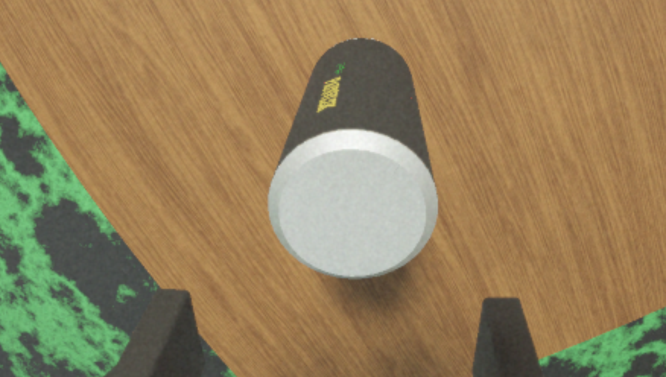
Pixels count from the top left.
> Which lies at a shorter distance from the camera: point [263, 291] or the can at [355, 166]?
The can at [355, 166] is nearer the lens.
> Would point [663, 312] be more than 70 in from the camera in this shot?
no
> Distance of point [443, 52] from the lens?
Estimated at 0.28 m.
